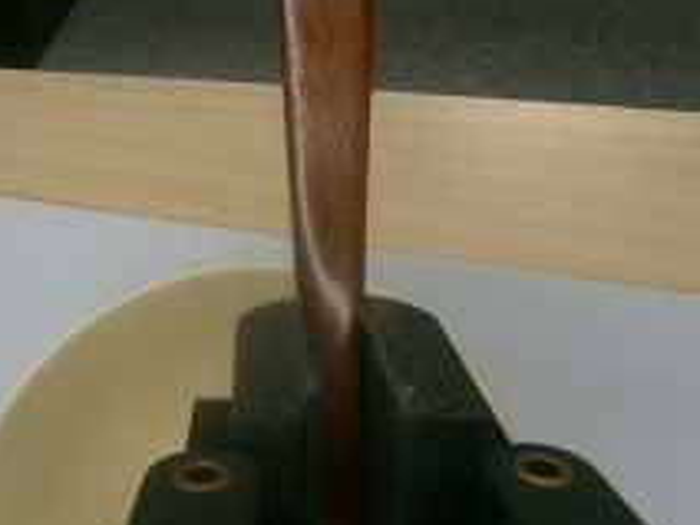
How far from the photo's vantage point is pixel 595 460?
200 mm

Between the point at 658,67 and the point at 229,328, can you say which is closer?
the point at 229,328

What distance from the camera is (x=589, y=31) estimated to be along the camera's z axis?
119.9cm

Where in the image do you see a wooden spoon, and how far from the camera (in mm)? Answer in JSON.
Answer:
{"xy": [321, 110], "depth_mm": 95}

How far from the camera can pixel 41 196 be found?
1.037 feet

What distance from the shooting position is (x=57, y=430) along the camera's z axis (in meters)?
0.17

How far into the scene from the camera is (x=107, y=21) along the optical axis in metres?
1.42

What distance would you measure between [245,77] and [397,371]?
124.0 centimetres

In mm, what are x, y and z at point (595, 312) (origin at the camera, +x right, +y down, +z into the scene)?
(73, 15, 224)

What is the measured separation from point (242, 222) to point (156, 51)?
3.834 ft

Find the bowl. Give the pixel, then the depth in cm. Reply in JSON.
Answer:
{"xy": [100, 407], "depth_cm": 17.3}

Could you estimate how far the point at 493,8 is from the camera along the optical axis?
126.1 cm

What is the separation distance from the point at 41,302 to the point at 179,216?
0.07 metres

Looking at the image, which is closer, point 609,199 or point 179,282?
point 179,282

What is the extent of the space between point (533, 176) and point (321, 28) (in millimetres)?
202

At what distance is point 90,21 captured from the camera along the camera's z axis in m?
1.43

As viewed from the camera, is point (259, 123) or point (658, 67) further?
point (658, 67)

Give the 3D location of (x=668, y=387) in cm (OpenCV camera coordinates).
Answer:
(8.8, 3.5, 20.9)

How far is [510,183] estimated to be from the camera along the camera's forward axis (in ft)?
0.92
